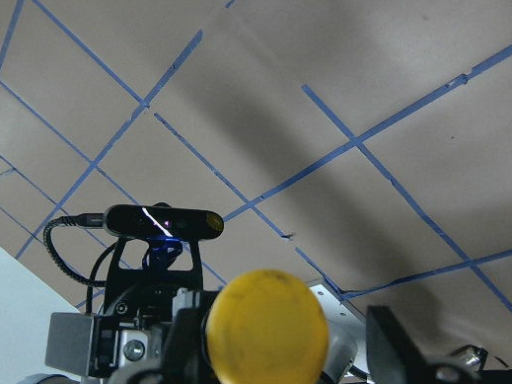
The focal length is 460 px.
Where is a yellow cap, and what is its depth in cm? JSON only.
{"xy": [267, 327], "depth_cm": 13.6}
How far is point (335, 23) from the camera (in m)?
0.511
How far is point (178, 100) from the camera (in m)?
0.687
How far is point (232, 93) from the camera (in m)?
0.635
